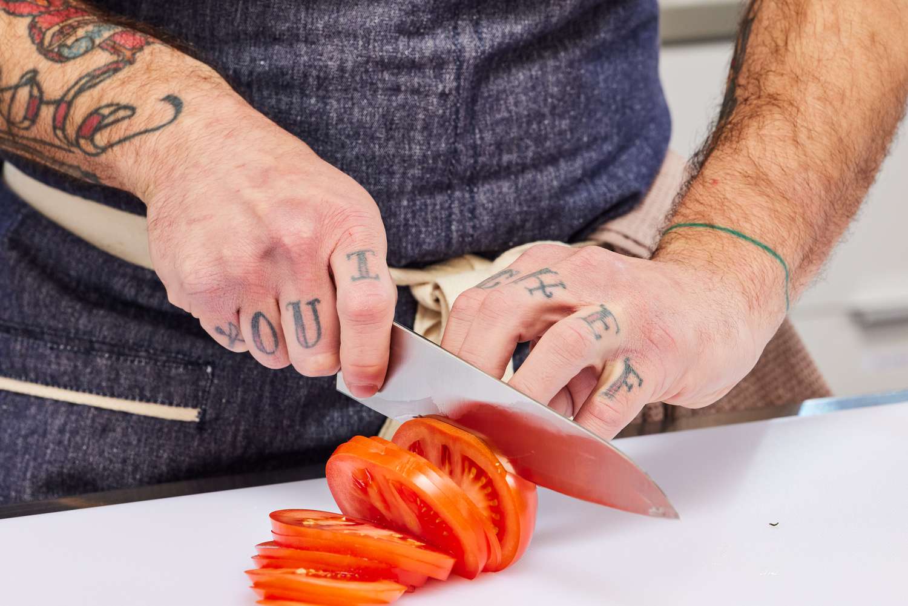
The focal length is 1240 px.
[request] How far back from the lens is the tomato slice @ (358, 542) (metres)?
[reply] 0.552 metres
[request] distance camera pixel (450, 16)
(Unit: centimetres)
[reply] 71.2 centimetres
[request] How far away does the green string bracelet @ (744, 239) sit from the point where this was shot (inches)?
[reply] 25.8 inches
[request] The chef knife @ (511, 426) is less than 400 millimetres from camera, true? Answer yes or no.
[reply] no
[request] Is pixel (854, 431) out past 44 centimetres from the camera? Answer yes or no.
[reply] yes
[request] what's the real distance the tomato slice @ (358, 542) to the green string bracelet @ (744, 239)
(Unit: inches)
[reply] 10.3 inches
